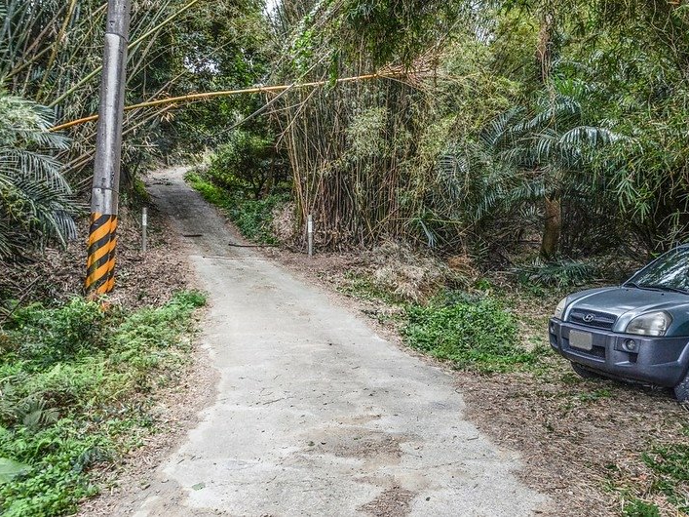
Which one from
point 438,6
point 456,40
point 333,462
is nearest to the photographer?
point 333,462

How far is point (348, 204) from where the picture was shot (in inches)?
428

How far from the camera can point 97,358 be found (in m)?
5.20

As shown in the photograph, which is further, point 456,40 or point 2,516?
point 456,40

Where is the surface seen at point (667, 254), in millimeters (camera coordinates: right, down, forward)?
(3094, -42, 4848)

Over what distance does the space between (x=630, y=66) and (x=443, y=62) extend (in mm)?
4362

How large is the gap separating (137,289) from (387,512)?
6.55 m

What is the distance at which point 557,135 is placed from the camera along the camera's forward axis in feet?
27.1

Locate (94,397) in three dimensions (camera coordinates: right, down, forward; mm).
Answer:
(-2041, 1132, 4218)

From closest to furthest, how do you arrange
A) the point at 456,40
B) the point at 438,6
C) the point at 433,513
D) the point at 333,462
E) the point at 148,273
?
the point at 433,513 < the point at 333,462 < the point at 438,6 < the point at 456,40 < the point at 148,273

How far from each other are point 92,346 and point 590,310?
197 inches

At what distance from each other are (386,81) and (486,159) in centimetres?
233

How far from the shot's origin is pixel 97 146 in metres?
6.48

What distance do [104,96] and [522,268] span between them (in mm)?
7613

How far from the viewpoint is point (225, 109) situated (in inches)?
558

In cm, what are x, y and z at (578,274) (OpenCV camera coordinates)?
(427, 29, 926)

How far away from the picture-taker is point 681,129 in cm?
287

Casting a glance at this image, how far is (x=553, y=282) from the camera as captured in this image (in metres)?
9.38

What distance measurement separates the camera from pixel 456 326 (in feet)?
22.3

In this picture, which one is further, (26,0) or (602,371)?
(26,0)

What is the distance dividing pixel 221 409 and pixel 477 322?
3957mm

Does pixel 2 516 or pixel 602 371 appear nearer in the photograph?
pixel 2 516

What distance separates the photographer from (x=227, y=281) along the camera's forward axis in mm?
8981
